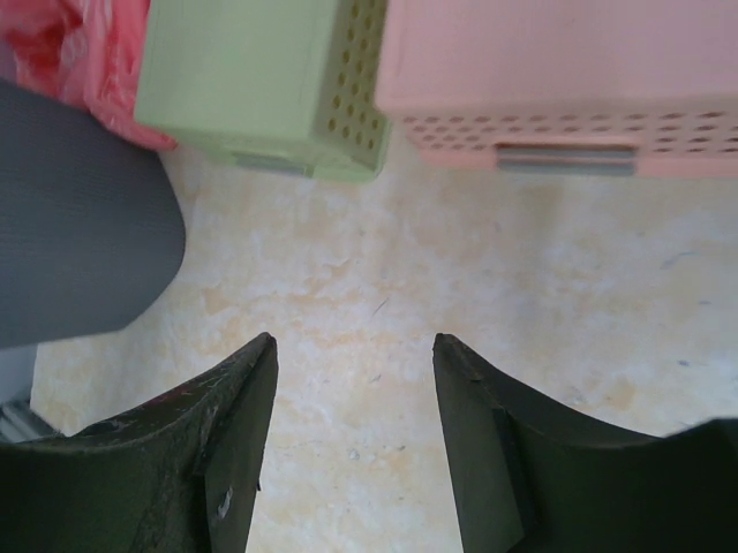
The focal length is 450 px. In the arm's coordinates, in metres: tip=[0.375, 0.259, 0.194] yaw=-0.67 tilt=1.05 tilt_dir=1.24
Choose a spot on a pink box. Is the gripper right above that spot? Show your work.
Pink box: at (490, 83)
Spot straight below the gripper: (495, 330)
Error right in the picture ≈ 0.024 m
Error up in the picture ≈ 0.125 m
Picture right, in the arm's axes = (cos(yaw), sin(yaw)) = (cos(-0.67), sin(-0.67)) = (0.784, -0.621)
Picture up, in the arm's axes = (-sin(yaw), cos(yaw)) = (0.621, 0.784)
Move = error right × picture right + error up × picture up = 0.024 × (0.784, -0.621) + 0.125 × (0.621, 0.784) = (0.096, 0.083) m
Target = tip + move = (0.375, 0.259) + (0.096, 0.083) = (0.471, 0.342) m
Length of the move = √(0.096² + 0.083²) = 0.127 m
Lined up (within 0.02 m)? 0.127 ≥ 0.02, so no
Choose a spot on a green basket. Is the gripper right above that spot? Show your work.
Green basket: at (260, 83)
Spot straight below the gripper: (495, 330)
Error right in the picture ≈ -0.129 m
Error up in the picture ≈ 0.164 m
Picture right, in the arm's axes = (cos(yaw), sin(yaw)) = (cos(-0.67), sin(-0.67)) = (0.784, -0.621)
Picture up, in the arm's axes = (-sin(yaw), cos(yaw)) = (0.621, 0.784)
Move = error right × picture right + error up × picture up = -0.129 × (0.784, -0.621) + 0.164 × (0.621, 0.784) = (0.001, 0.209) m
Target = tip + move = (0.375, 0.259) + (0.001, 0.209) = (0.376, 0.468) m
Length of the move = √(0.001² + 0.209²) = 0.209 m
Lined up (within 0.02 m)? 0.209 ≥ 0.02, so no
